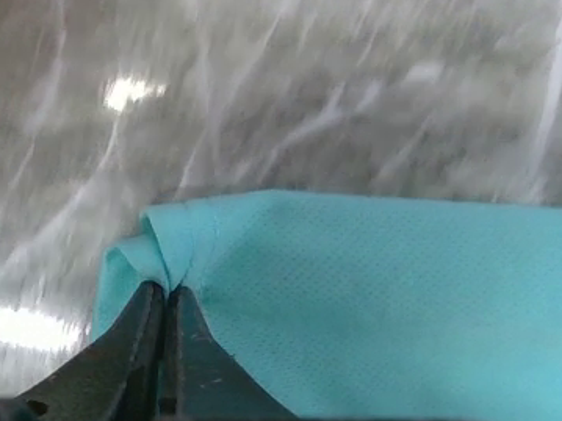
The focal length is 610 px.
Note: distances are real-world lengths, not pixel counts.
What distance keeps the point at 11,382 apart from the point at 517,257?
13.5 cm

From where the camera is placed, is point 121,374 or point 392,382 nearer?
point 121,374

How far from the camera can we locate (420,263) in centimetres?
16.1

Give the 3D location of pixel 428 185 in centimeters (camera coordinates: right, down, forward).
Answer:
(3.6, -0.6, 16.1)

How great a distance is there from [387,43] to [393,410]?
9.4cm

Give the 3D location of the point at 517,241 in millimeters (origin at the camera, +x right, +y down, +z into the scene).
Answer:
(59, 8, 165)

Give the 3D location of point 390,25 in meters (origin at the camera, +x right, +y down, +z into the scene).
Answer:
(0.026, -0.045, 0.154)

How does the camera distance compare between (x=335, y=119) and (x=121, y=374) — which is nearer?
(x=121, y=374)

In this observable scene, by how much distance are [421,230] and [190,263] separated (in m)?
0.06

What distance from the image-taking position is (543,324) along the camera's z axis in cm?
17.1

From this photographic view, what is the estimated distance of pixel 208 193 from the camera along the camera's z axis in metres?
0.15

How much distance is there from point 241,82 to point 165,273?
5.0 centimetres

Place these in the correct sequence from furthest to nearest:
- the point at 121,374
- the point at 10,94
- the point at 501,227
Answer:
1. the point at 501,227
2. the point at 10,94
3. the point at 121,374

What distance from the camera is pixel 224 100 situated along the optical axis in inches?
5.93

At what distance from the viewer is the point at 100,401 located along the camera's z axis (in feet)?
0.25

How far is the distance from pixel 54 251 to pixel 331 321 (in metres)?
0.07

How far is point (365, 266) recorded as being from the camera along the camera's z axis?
0.519ft

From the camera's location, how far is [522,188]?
0.541 ft

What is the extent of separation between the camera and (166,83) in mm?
148

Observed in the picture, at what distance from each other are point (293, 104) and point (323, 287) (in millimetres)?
46

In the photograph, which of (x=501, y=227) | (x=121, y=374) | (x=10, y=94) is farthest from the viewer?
(x=501, y=227)

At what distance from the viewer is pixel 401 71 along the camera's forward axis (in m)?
0.16
